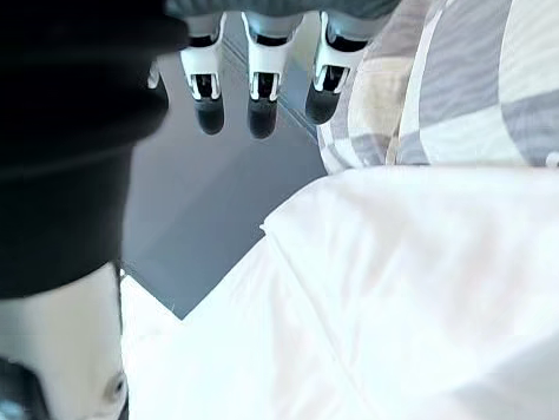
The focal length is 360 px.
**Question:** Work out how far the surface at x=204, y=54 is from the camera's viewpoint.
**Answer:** approximately 15.6cm

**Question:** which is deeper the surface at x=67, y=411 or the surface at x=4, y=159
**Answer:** the surface at x=67, y=411

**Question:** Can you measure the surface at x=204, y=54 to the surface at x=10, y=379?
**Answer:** approximately 14.1cm

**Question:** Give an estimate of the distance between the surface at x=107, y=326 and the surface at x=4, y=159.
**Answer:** approximately 4.1cm

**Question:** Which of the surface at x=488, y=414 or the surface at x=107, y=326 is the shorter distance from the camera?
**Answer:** the surface at x=107, y=326

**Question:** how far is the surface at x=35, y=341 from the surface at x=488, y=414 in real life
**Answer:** approximately 20.2cm

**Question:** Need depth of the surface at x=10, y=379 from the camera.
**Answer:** approximately 5.6cm

